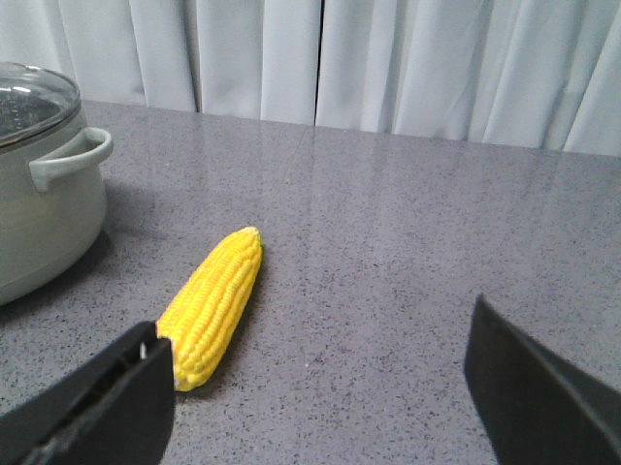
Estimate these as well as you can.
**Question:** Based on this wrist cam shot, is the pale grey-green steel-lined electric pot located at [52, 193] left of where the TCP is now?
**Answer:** Yes.

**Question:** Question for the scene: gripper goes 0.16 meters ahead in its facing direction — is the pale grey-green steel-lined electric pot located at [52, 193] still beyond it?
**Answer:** Yes.

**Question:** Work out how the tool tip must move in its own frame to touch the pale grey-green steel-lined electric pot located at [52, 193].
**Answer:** 0.199 meters to the left / 0.038 meters down / 0.252 meters forward.

